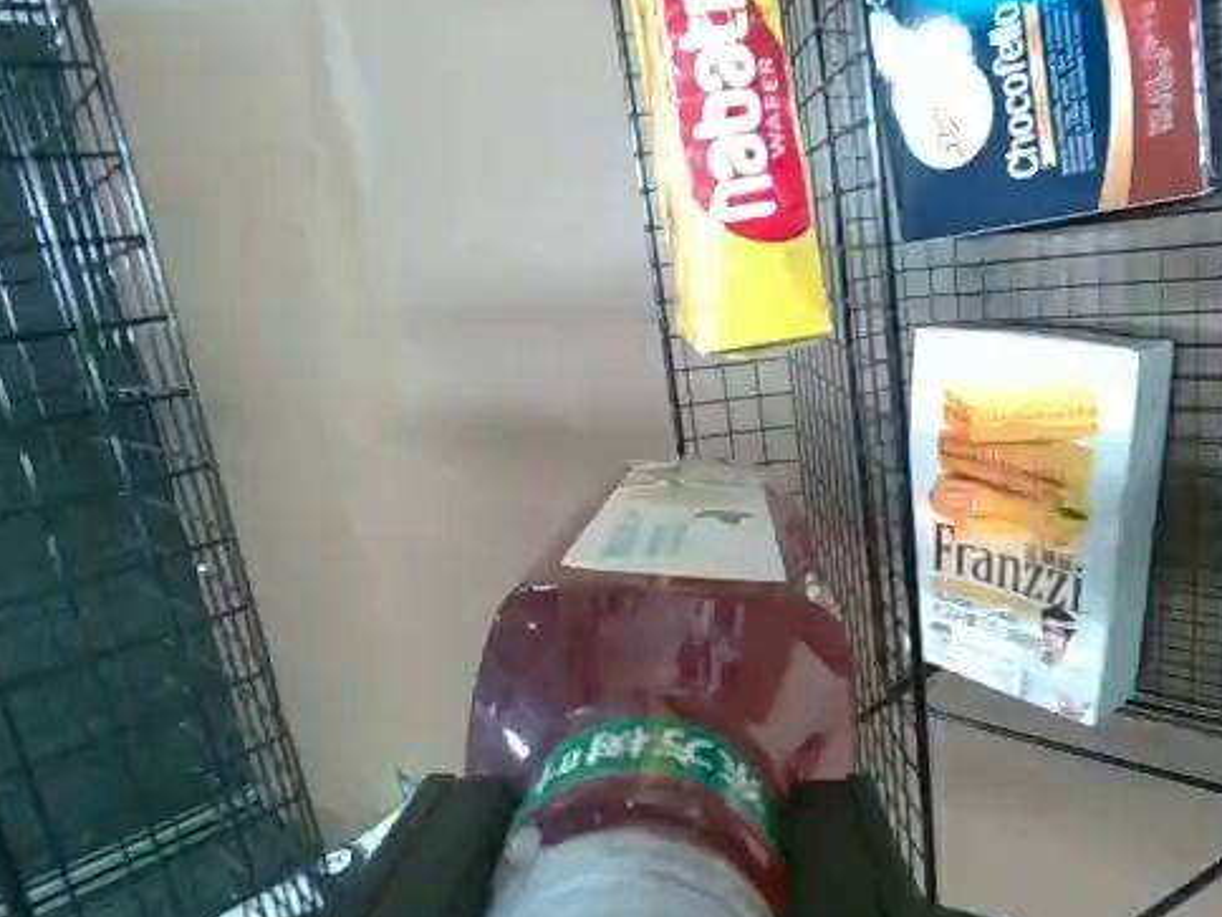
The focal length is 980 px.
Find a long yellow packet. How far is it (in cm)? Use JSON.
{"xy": [730, 160], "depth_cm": 24.7}
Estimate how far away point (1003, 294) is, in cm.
42.7
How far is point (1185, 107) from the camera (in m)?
0.31
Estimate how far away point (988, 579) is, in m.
0.42
